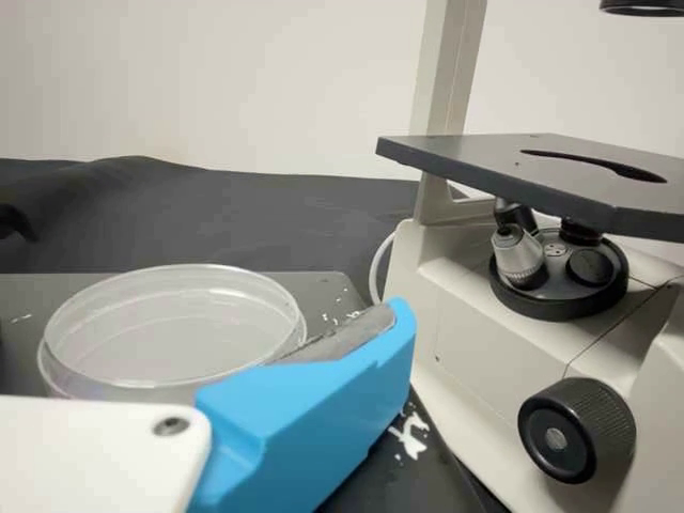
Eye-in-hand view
what depth is the point at (631, 157) at
(A) 119 cm
(B) 234 cm
(C) 31 cm
(D) 60 cm
-> C
distance camera the point at (244, 46)
(A) 223 cm
(B) 135 cm
(C) 82 cm
(D) 368 cm
-> C
From where this photo was taken, how far away is the point at (508, 239)?
(A) 122 cm
(B) 26 cm
(C) 264 cm
(D) 57 cm
-> B
What is the distance between the camera and the point at (654, 477)?
(A) 21 cm
(B) 10 cm
-> A
